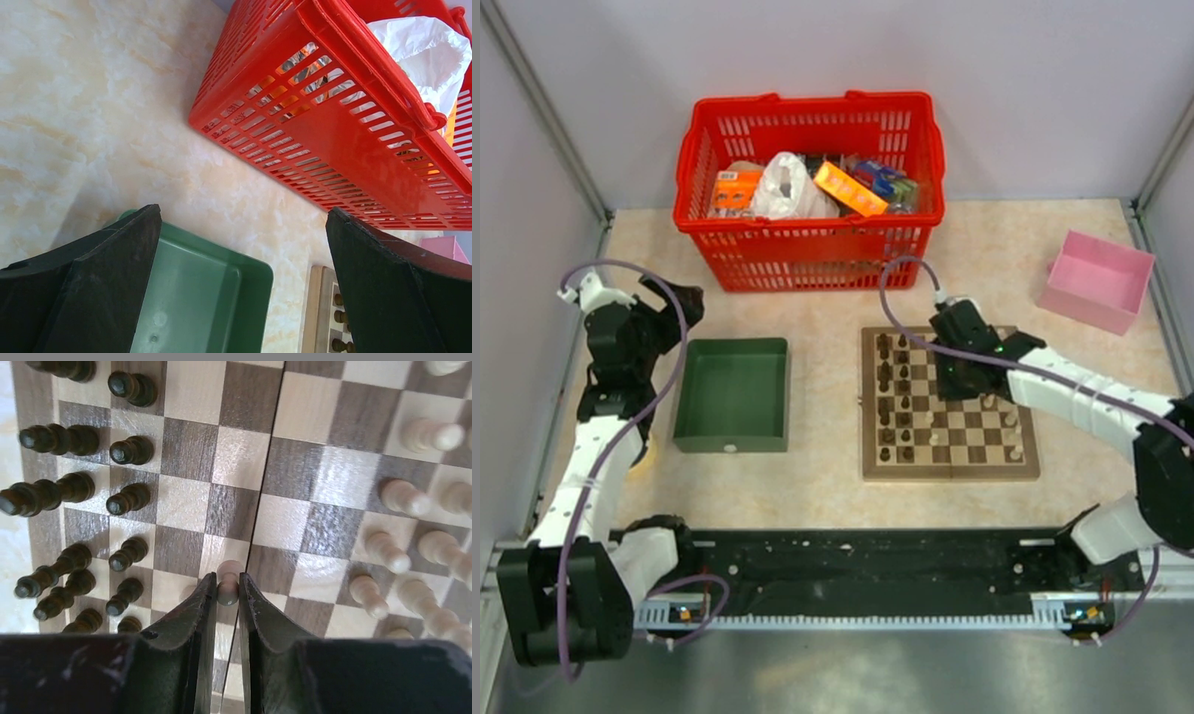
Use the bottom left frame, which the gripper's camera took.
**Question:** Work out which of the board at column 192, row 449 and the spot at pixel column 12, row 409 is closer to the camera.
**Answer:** The board at column 192, row 449

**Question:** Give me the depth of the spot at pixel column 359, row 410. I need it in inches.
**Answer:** 5.6 in

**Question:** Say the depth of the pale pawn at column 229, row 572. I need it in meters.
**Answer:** 0.155 m

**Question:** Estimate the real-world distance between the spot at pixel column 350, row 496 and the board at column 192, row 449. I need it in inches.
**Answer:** 3.6 in

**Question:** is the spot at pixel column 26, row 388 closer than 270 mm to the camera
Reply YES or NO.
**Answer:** YES

